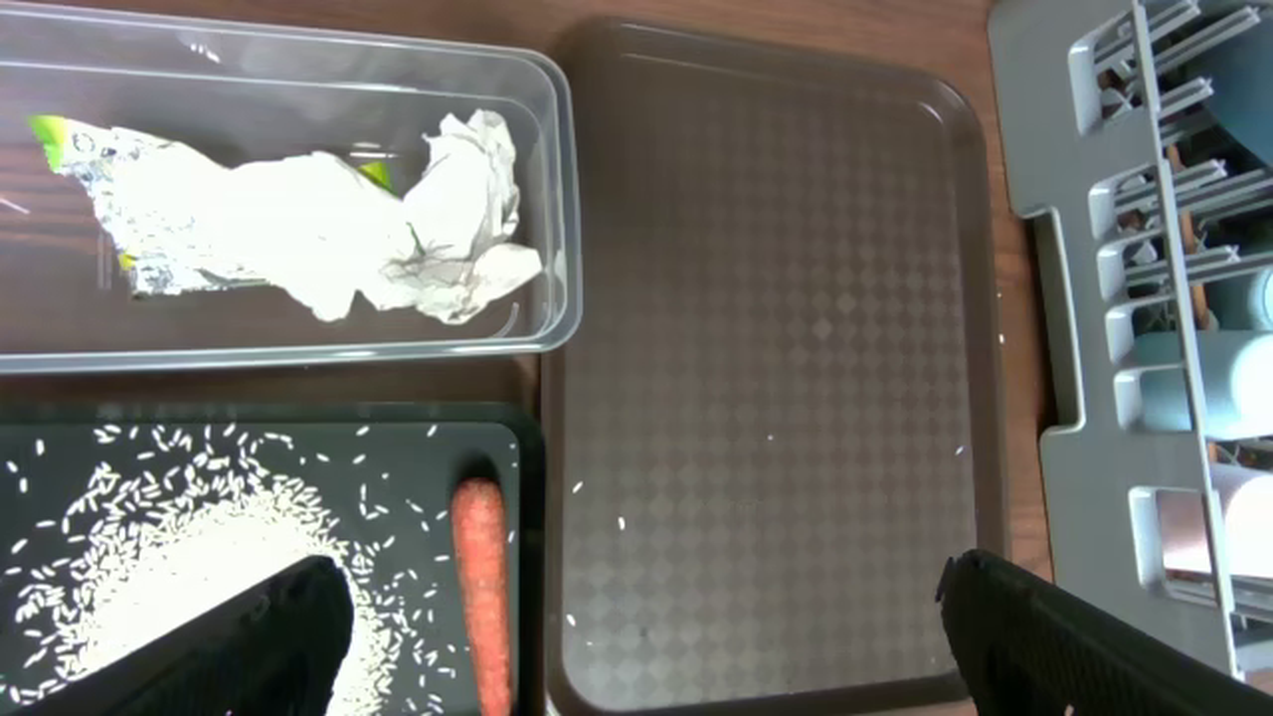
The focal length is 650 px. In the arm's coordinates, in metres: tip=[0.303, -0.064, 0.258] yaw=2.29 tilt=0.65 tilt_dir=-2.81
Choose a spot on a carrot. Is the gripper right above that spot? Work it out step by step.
Carrot: at (474, 504)
Where the gripper would land: (500, 486)
Offset right in the picture ≈ -0.014 m
Offset up in the picture ≈ -0.008 m
Picture right, in the arm's axes = (cos(yaw), sin(yaw)) = (cos(2.29), sin(2.29)) = (-0.659, 0.752)
Picture up, in the arm's axes = (-sin(yaw), cos(yaw)) = (-0.752, -0.659)
Move = offset right · picture right + offset up · picture up = -0.014 · (-0.659, 0.752) + (-0.008) · (-0.752, -0.659) = (0.015, -0.005) m
Target = tip + move = (0.303, -0.064) + (0.015, -0.005) = (0.318, -0.069) m
Distance to move = √(0.015² + (-0.005)²) = 0.016 m
Lined up (within 0.02 m)? 0.016 < 0.02, so yes
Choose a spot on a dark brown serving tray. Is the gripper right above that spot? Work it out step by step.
Dark brown serving tray: at (776, 406)
Where the gripper would land: (500, 486)
Offset right in the picture ≈ 0.166 m
Offset up in the picture ≈ 0.047 m
Picture right, in the arm's axes = (cos(yaw), sin(yaw)) = (cos(2.29), sin(2.29)) = (-0.659, 0.752)
Picture up, in the arm's axes = (-sin(yaw), cos(yaw)) = (-0.752, -0.659)
Move = offset right · picture right + offset up · picture up = 0.166 · (-0.659, 0.752) + 0.047 · (-0.752, -0.659) = (-0.145, 0.094) m
Target = tip + move = (0.303, -0.064) + (-0.145, 0.094) = (0.158, 0.030) m
Distance to move = √((-0.145)² + 0.094²) = 0.173 m
Lined up (within 0.02 m)? 0.173 ≥ 0.02, so no
